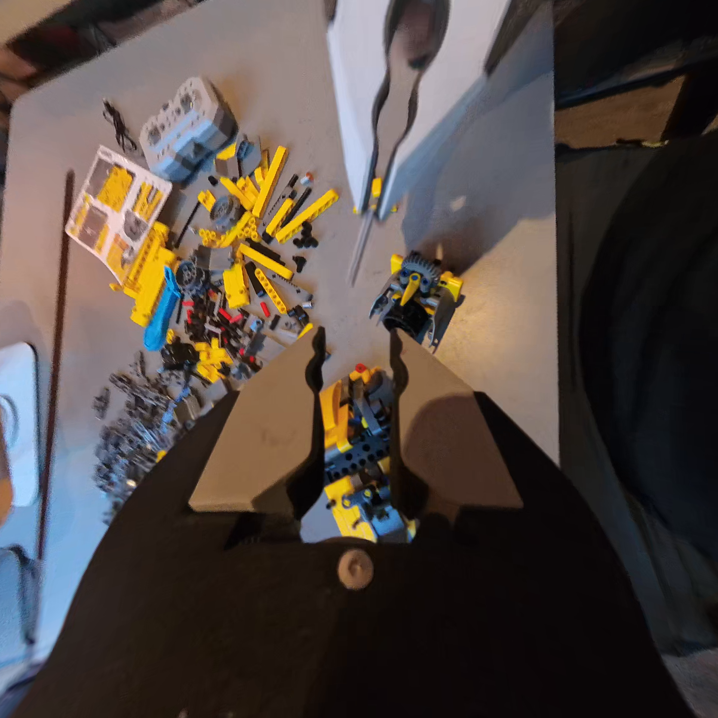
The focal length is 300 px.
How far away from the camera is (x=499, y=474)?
0.227ft

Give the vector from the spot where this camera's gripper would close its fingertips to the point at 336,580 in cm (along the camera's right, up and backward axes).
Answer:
(-0.3, -5.1, 10.3)

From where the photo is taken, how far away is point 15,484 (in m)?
0.417

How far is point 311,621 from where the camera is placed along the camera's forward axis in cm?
4.4

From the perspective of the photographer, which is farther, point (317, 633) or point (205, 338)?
point (205, 338)

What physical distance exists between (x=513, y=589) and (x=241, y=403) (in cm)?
7.6

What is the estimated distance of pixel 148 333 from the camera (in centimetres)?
34.3

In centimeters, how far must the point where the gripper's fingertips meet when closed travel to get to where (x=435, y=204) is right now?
16.4

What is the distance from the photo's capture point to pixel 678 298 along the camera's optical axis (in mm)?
187

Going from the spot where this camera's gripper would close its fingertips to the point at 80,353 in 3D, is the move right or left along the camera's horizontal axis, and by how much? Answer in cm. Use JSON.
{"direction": "left", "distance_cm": 36.4}

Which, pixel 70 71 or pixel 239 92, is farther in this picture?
pixel 70 71

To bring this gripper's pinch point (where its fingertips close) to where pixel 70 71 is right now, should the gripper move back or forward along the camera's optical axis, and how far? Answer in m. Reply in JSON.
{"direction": "forward", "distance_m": 0.287}

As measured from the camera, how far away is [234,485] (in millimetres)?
67

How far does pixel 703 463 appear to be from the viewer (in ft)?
0.610

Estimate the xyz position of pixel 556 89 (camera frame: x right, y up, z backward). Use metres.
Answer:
(0.168, 0.229, -0.256)

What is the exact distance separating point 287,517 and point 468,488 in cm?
3.9

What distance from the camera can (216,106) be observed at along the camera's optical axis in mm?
299

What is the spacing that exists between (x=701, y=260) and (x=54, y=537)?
0.696 meters

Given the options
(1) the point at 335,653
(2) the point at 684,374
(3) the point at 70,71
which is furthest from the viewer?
(3) the point at 70,71

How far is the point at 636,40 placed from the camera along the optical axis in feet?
0.771

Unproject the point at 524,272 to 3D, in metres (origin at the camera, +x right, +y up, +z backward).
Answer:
(0.124, 0.065, -0.226)

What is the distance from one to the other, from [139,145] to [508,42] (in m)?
0.457

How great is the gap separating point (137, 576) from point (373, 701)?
43 mm

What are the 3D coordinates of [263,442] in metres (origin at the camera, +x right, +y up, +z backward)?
(-0.024, -0.021, -0.077)

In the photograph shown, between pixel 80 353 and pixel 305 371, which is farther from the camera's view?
pixel 80 353

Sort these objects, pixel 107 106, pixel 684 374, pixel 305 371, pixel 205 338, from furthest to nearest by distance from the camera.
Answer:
pixel 107 106 > pixel 205 338 > pixel 684 374 > pixel 305 371

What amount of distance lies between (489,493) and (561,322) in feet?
0.913
